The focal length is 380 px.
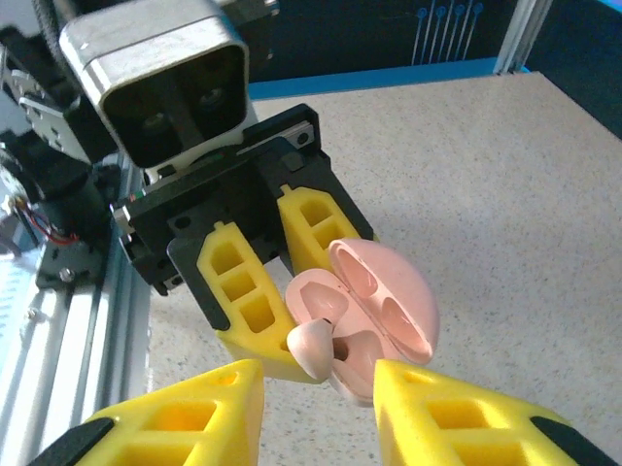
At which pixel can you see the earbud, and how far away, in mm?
[313, 347], 108 mm

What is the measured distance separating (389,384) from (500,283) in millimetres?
396

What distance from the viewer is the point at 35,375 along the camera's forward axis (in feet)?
1.16

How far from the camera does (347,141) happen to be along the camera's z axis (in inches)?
23.04

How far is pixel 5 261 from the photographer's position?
438 mm

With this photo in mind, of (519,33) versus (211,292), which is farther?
(519,33)

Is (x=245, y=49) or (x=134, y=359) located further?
(x=134, y=359)

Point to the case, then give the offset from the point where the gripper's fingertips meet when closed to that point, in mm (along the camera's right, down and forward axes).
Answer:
(364,364), offset (15, 6, 27)

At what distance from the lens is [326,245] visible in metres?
0.14

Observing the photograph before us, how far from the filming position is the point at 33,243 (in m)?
0.46

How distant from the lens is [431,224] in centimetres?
47.7

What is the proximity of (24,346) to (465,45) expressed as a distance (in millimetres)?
857

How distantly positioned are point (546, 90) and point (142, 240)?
0.78 m

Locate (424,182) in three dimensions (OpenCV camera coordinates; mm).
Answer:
(155, -76, 527)

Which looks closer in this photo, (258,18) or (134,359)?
(258,18)

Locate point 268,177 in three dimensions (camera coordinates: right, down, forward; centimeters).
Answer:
(-1.7, -2.3, 14.8)

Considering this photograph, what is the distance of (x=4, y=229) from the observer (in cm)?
46.0

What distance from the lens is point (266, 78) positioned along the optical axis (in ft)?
2.36

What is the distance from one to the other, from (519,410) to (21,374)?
436mm
